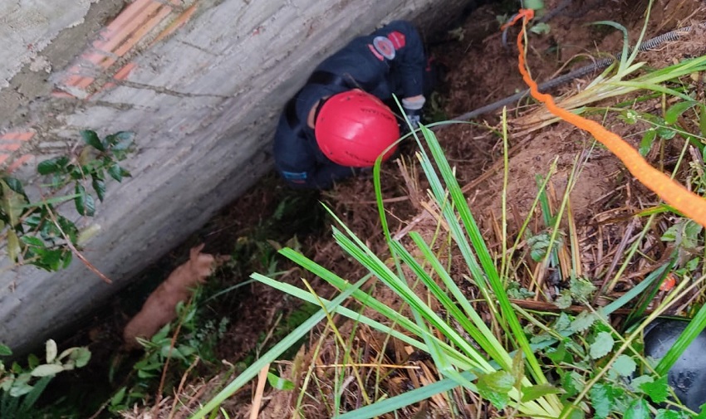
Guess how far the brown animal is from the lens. 2.02 metres
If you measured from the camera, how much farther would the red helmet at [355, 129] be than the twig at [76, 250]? 0.28 metres
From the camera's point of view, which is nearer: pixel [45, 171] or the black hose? Pixel [45, 171]
